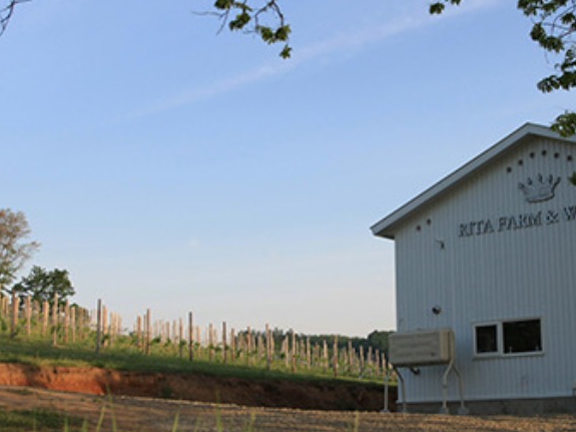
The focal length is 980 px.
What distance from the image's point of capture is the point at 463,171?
21063mm

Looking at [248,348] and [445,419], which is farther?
[248,348]

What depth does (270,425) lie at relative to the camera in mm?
10733

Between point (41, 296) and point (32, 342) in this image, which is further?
point (41, 296)

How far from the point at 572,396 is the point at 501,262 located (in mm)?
3231

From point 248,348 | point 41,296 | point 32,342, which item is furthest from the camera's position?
point 41,296

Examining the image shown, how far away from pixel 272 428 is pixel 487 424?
281cm

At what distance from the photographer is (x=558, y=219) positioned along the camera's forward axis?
19.7 meters

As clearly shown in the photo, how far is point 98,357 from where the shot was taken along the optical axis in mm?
28210

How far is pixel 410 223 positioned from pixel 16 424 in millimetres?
13821

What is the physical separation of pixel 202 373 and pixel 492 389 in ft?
32.9

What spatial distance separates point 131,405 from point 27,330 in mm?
22104

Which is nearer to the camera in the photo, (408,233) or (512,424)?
(512,424)

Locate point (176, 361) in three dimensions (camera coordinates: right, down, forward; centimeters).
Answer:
(-344, 453, 3092)

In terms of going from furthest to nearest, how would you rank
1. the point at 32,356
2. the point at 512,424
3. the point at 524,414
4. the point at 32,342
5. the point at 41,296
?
the point at 41,296
the point at 32,342
the point at 32,356
the point at 524,414
the point at 512,424

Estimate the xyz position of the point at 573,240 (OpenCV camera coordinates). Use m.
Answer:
(5.74, 0.48, 19.42)

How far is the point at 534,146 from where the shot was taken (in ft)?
66.6

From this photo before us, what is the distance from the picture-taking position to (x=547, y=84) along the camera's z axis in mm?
13185

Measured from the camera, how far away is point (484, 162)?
68.5ft

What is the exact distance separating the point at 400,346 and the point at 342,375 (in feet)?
57.0

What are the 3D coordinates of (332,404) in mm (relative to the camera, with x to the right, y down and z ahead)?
(1366, 5814, 30255)

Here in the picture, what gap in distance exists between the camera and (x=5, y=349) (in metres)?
26.7

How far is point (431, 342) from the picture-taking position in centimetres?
2036
